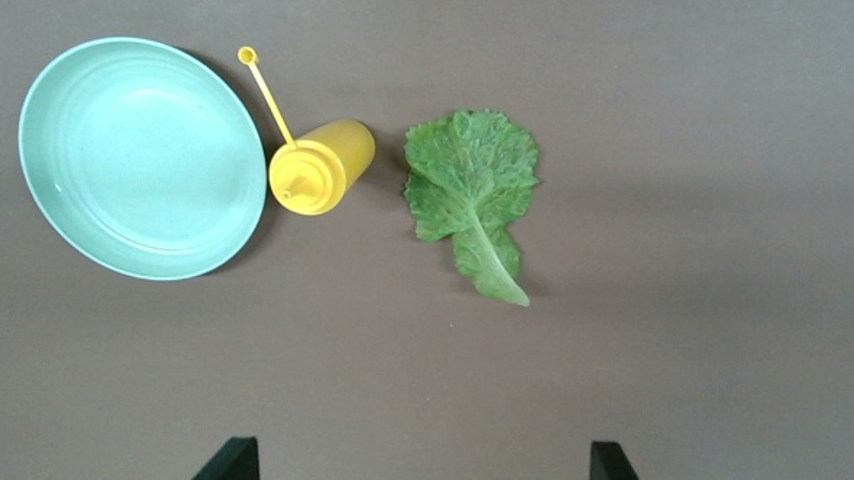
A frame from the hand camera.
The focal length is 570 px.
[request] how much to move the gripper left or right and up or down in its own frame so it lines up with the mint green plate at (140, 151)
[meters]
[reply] left by 0.263 and up by 0.106
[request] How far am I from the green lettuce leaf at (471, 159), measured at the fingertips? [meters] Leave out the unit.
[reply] 0.335
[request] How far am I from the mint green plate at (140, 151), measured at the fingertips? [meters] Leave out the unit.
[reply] 0.433
